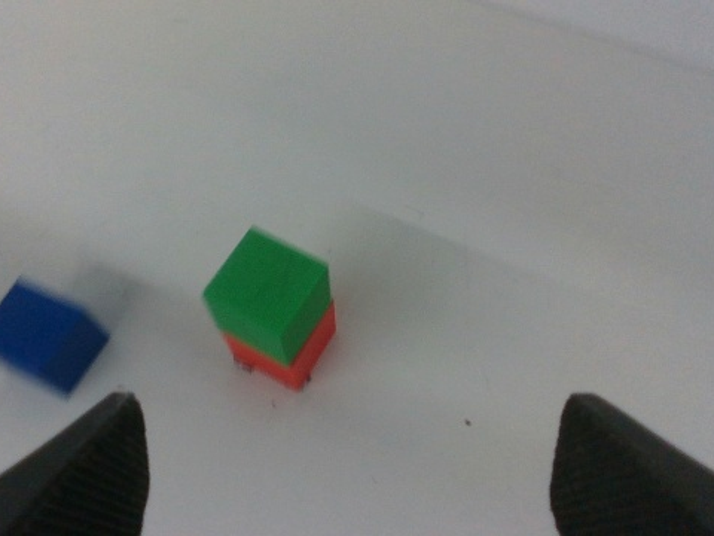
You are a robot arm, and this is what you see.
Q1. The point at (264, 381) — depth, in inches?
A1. 17.1 inches

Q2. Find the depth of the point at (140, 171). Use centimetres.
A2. 50.4 centimetres

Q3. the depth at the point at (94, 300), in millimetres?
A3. 458 millimetres

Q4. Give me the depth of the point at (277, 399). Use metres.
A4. 0.429 metres

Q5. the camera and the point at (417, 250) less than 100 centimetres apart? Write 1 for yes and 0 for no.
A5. 1

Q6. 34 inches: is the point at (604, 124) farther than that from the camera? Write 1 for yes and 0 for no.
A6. 0

